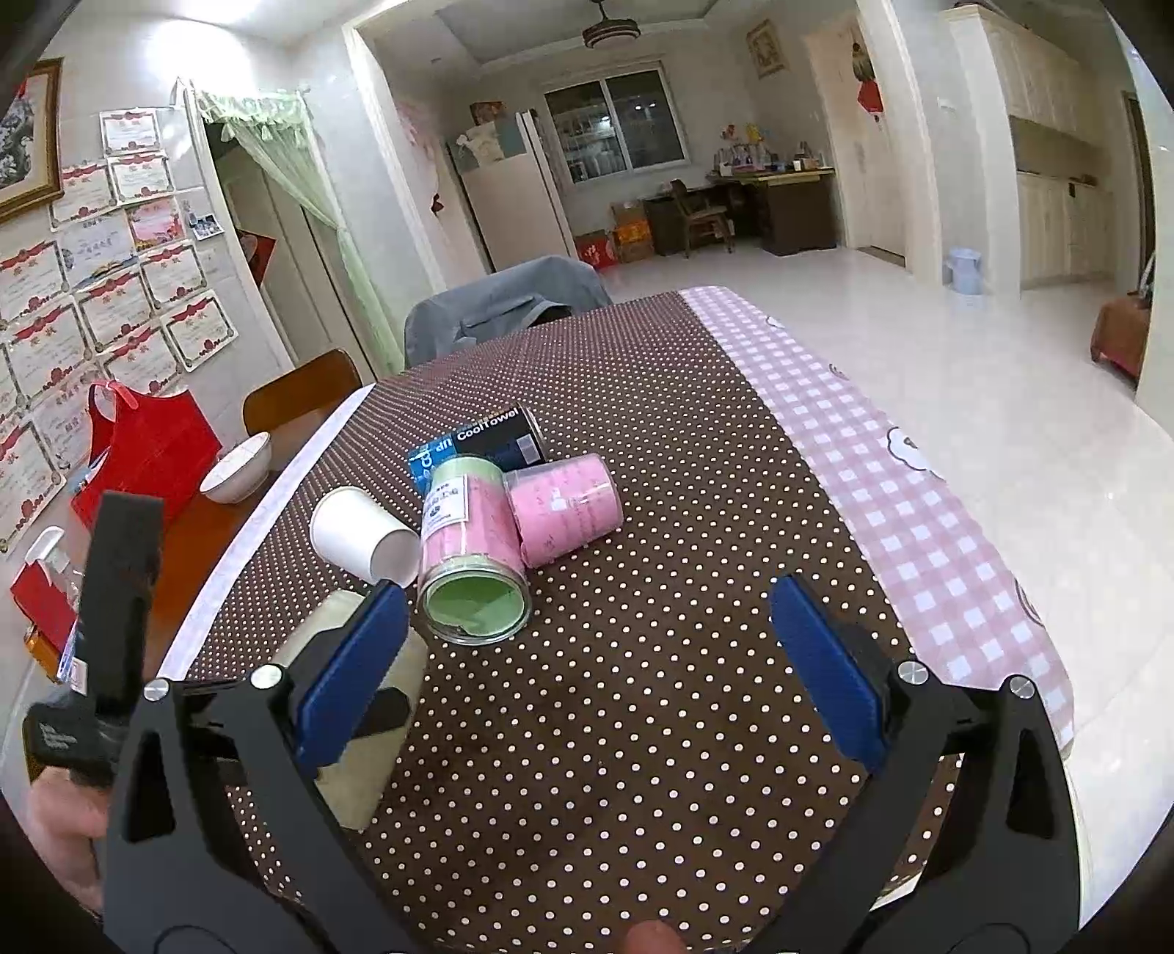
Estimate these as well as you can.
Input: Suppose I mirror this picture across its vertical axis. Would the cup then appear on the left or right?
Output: right
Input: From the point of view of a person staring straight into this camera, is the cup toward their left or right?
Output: right
